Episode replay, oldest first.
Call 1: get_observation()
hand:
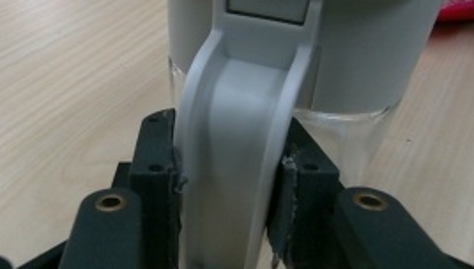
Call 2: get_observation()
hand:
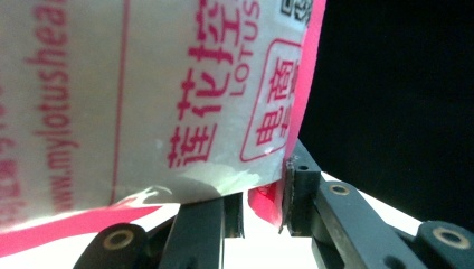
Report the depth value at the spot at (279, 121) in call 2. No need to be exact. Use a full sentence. The z-distance from the camera to the spot at (279, 121) in call 2 is 69 mm.
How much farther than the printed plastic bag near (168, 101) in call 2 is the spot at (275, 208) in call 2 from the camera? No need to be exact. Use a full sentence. Relative to the camera, the spot at (275, 208) in call 2 is deeper than the printed plastic bag near (168, 101) in call 2 by 37 mm.
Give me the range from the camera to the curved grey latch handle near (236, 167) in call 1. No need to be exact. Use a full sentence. Relative to the camera, the curved grey latch handle near (236, 167) in call 1 sits at a depth of 80 mm.
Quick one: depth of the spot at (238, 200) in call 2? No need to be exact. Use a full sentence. The depth of the spot at (238, 200) in call 2 is 79 mm.
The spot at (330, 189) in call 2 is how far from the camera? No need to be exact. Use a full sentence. From the lens, the spot at (330, 189) in call 2 is about 73 mm away.
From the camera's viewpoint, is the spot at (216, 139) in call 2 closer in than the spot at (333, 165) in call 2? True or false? True.
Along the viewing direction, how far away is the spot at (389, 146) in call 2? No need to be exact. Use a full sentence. From the lens, the spot at (389, 146) in call 2 is about 271 mm away.
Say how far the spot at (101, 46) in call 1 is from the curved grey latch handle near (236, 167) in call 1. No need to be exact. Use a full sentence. Measured in 3D, the distance from the spot at (101, 46) in call 1 to the curved grey latch handle near (236, 167) in call 1 is 196 mm.
